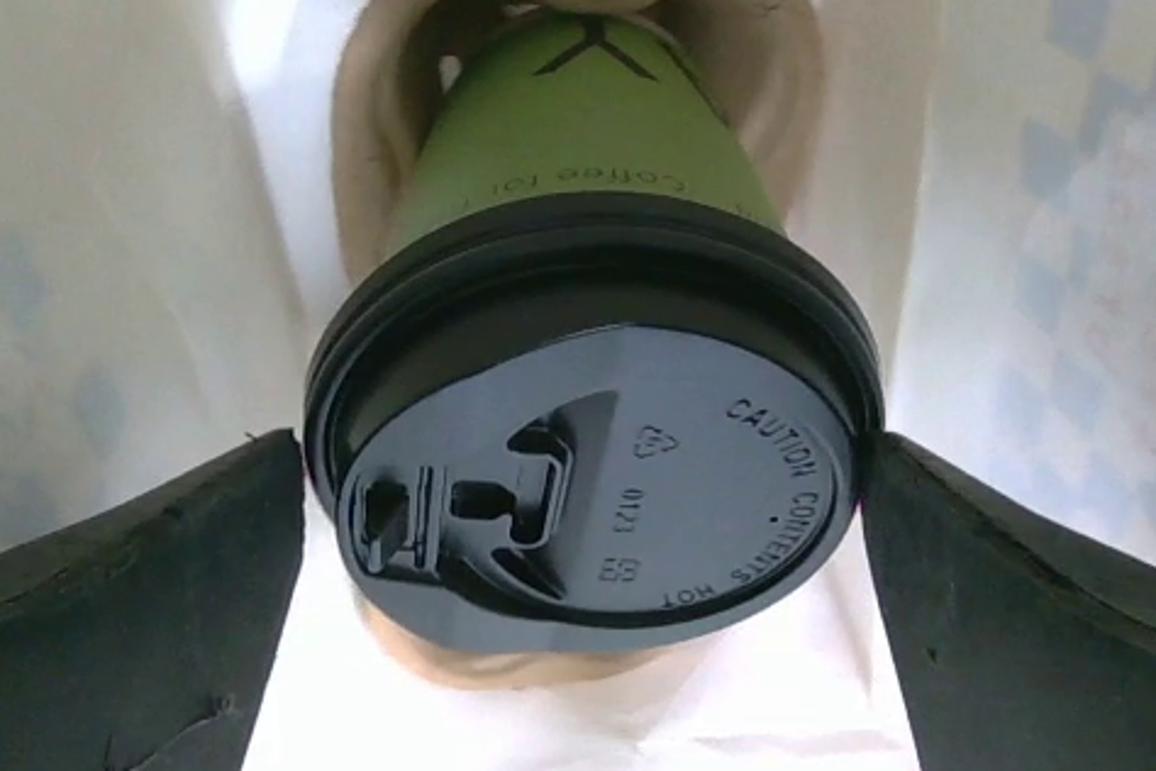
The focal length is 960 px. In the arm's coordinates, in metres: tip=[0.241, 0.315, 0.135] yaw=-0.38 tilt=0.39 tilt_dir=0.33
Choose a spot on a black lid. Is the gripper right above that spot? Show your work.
Black lid: at (591, 411)
Where the gripper would land: (578, 452)
Error right in the image ~ -0.002 m
Error up in the image ~ 0.022 m
Image right, in the arm's axes = (cos(yaw), sin(yaw)) = (cos(-0.38), sin(-0.38)) = (0.929, -0.371)
Image up, in the arm's axes = (-sin(yaw), cos(yaw)) = (0.371, 0.929)
Move = error right * image right + error up * image up = -0.002 * (0.929, -0.371) + 0.022 * (0.371, 0.929) = (0.006, 0.021) m
Goal = tip + move = (0.241, 0.315) + (0.006, 0.021) = (0.247, 0.336) m
Length of the move = sqrt(0.006**2 + 0.021**2) = 0.022 m
Lined up (within 0.02 m)? 0.022 >= 0.02, so no
